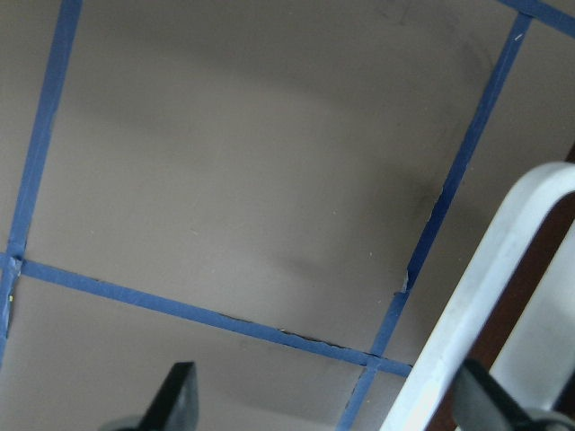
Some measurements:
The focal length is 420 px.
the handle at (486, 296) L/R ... Right.
